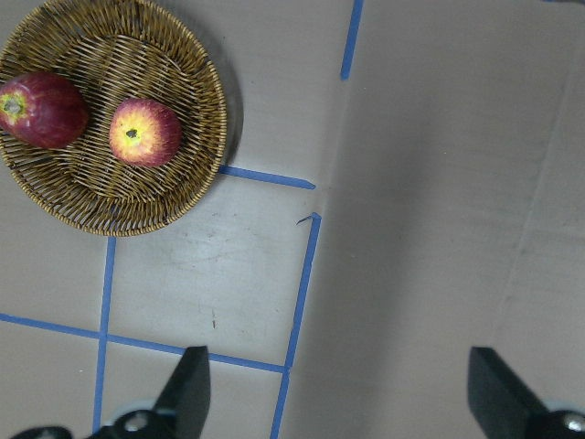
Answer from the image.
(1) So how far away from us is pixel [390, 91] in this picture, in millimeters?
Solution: Somewhere near 465 millimeters.
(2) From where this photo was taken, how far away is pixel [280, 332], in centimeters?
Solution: It's roughly 52.6 centimeters from the lens.
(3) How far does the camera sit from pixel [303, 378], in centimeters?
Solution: Approximately 53.7 centimeters.
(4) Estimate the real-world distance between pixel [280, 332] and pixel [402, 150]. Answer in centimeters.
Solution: I'd say 26.3 centimeters.
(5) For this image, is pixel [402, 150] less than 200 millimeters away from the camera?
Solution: No.
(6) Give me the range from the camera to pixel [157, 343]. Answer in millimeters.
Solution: It's 536 millimeters away.
